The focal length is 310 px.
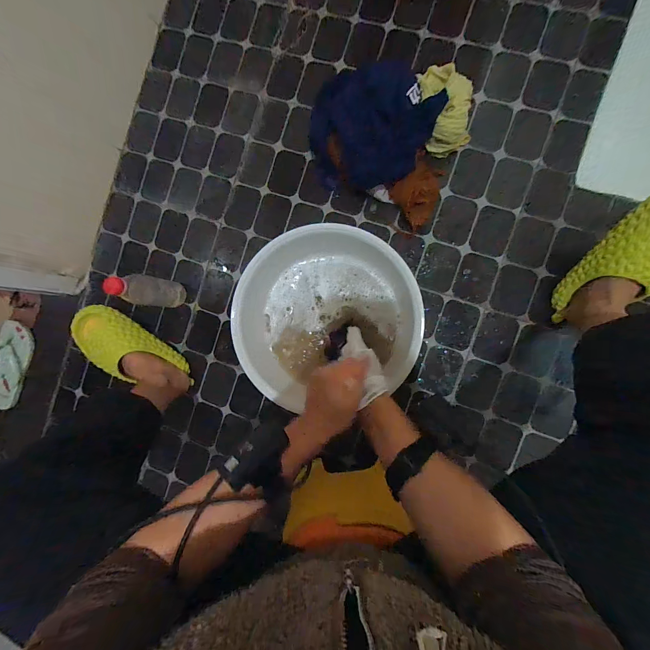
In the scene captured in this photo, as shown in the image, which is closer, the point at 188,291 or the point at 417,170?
the point at 417,170

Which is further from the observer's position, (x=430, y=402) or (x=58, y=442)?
(x=58, y=442)

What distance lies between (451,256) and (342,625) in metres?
0.59

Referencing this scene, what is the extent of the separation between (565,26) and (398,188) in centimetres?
43.2

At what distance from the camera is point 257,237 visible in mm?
672

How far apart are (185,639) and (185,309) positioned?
0.61 metres

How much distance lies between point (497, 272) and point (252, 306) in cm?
48.4

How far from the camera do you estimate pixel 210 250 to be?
2.290 feet

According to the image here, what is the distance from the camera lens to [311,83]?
0.66 m

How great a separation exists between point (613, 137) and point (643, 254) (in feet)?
1.88

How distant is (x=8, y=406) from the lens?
0.75 m

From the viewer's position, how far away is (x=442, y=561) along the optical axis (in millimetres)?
289

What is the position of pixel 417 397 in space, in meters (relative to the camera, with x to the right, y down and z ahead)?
(0.185, 0.146, 0.624)

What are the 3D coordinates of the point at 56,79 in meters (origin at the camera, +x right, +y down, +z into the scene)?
(-0.548, -0.501, 0.632)

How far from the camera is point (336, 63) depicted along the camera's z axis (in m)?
0.66

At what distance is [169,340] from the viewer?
70.8cm

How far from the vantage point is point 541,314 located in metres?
0.59

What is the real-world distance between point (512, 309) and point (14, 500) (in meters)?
1.17

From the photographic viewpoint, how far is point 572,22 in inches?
23.12

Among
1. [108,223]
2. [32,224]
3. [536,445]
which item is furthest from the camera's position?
[108,223]

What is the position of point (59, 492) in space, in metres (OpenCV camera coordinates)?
(-0.636, 0.400, 0.741)

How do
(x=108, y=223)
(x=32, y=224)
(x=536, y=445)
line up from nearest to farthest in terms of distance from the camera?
(x=536, y=445)
(x=32, y=224)
(x=108, y=223)
